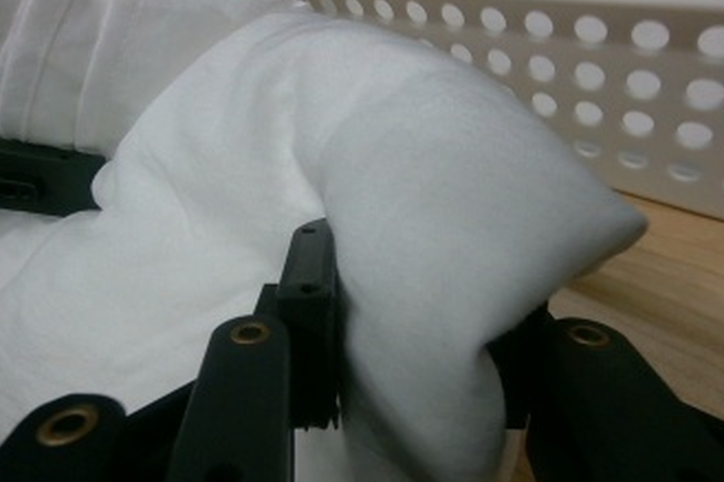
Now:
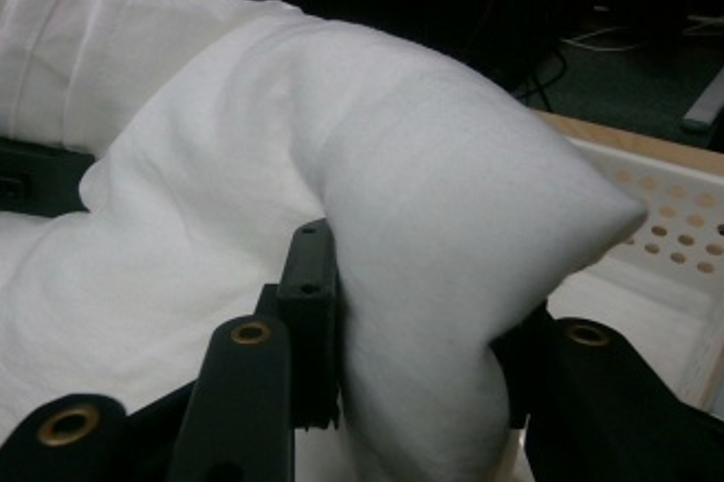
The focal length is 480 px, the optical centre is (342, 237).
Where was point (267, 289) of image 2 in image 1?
on the gripper
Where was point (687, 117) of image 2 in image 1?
out of view
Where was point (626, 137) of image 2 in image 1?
out of view
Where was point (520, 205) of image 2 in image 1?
moved
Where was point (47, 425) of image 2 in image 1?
on the gripper
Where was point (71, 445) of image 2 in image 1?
on the gripper
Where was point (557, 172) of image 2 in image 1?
moved
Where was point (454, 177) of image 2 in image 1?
moved
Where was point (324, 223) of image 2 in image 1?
moved
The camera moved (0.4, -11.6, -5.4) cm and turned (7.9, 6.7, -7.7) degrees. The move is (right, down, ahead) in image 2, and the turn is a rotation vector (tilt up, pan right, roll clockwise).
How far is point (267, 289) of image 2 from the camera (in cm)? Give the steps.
Match in image 1: it moves with the camera, so can't triangulate
Estimated depth ≈ 8.7 cm
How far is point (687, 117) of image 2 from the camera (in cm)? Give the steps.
Match in image 1: out of view, so can't triangulate
Estimated depth ≈ 134.1 cm
